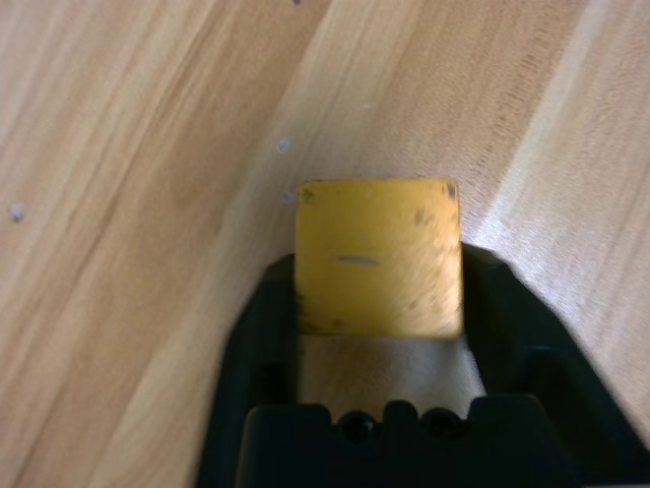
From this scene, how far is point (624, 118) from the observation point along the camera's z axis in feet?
0.438

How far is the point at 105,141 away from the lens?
148mm

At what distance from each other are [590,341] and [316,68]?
130mm

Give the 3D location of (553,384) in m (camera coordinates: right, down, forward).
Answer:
(0.043, 0.027, 0.076)

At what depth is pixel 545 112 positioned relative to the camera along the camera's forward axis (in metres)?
0.136

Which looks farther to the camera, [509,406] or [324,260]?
[324,260]

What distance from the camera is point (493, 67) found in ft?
0.453

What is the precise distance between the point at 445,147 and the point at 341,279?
0.068m

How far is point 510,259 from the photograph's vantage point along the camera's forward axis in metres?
0.133

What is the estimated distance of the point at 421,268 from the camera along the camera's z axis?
9.6 cm

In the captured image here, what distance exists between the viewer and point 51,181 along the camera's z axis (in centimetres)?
14.8

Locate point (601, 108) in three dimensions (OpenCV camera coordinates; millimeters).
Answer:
(93, -46, 134)

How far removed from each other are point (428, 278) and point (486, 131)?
0.226 feet

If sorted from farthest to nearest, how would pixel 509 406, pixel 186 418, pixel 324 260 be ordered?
pixel 186 418, pixel 324 260, pixel 509 406

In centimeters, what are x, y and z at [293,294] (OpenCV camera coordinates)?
(-0.8, 1.2, 10.0)

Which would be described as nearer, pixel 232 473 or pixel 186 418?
pixel 232 473

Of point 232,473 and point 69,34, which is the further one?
point 69,34

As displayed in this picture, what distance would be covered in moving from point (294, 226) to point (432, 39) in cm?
8.2

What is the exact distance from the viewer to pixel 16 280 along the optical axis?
0.146m

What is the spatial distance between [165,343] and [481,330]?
104 millimetres

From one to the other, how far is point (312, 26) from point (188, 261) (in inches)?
3.74

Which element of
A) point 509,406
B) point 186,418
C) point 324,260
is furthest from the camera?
point 186,418

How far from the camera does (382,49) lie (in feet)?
0.465
